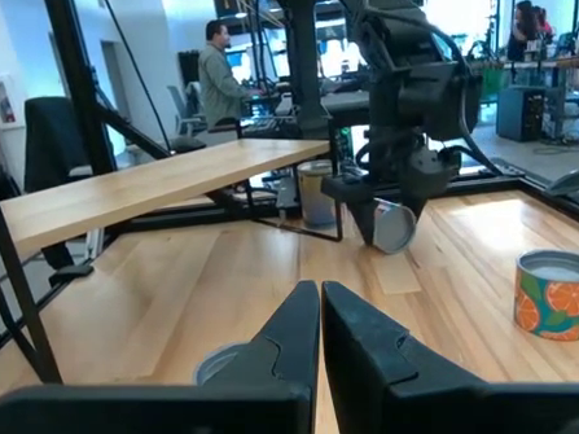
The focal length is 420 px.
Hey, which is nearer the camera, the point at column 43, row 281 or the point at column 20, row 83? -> The point at column 43, row 281.
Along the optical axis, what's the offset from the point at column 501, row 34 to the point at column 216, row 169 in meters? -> -3.928 m.
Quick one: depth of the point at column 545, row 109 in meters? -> 4.697 m.
